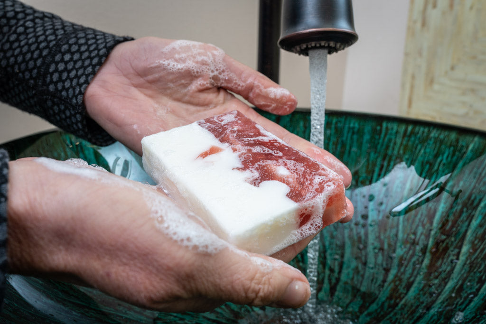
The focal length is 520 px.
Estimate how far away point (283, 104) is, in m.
0.306
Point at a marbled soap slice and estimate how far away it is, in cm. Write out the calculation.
Pixel: (245, 182)
Opposite edges: (142, 141), (340, 218)
Apparent span = √((340 − 142)² + (218 − 141)²) = 212 px
Real span ≈ 9.5 cm
Depth = focal length × real span / apparent span = 520 × 9.5 / 212 = 23.3 cm
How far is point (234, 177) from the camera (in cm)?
23.5
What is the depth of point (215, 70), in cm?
31.6
